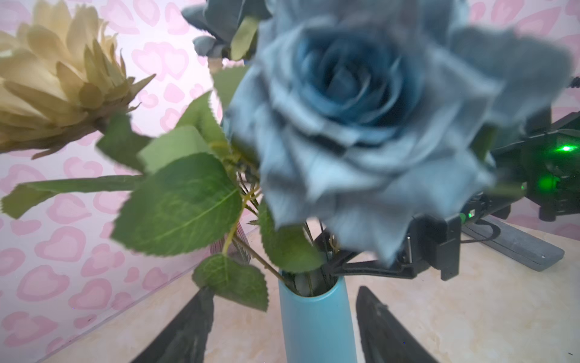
(1) depth from camera for pixel (x=43, y=315)
Use cm.
Solution: Approximately 42 cm.
(2) what depth is pixel (x=377, y=327) at
Use cm.
Solution: Approximately 7 cm.
(3) How much extra depth does pixel (x=307, y=344) have over pixel (x=447, y=236)? Use cm.
Solution: Approximately 5 cm.
(4) What is the depth separation between pixel (x=472, y=339) and pixel (x=161, y=45), the farther of the two? Use cm.
Solution: Approximately 15 cm.
